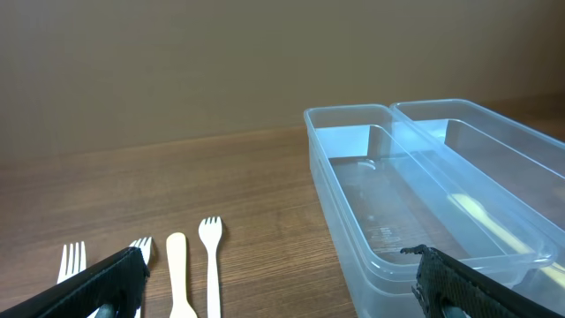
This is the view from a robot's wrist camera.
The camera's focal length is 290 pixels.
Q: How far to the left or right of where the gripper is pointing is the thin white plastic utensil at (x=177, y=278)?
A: 0.109 m left
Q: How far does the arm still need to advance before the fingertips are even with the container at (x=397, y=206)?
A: 0.249 m
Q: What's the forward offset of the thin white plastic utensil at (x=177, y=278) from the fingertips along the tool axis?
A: 0.142 m
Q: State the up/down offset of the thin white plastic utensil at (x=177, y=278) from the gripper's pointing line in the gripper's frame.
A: 0.170 m down
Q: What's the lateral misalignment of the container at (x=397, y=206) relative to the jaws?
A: 0.155 m right
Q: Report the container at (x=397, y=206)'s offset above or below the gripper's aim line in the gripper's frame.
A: 0.154 m down
